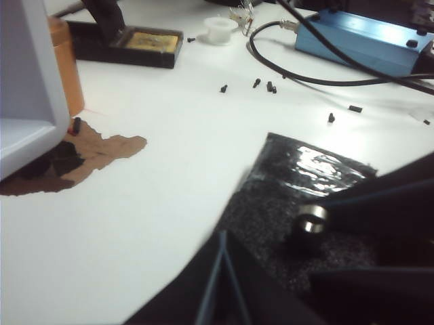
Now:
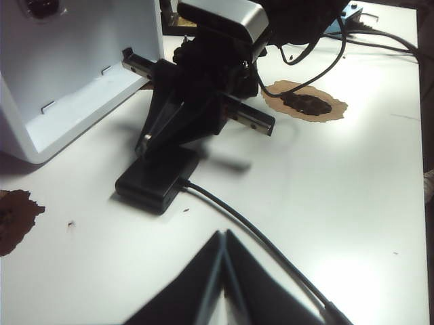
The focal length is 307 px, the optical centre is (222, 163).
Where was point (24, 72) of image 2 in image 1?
out of view
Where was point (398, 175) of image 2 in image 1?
out of view
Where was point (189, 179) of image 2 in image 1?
out of view
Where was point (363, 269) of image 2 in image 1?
out of view
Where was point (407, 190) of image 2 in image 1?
out of view
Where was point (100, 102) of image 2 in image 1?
out of view
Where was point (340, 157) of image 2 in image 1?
out of view
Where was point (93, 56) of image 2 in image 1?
out of view
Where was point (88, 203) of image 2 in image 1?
out of view
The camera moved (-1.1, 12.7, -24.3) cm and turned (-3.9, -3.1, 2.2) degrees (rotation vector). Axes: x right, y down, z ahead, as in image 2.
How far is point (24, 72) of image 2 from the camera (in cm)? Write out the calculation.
In image 1: out of view, so can't triangulate
Estimated depth ≈ 32.3 cm
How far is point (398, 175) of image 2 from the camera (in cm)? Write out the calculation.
In image 1: out of view, so can't triangulate
Estimated depth ≈ 33.4 cm
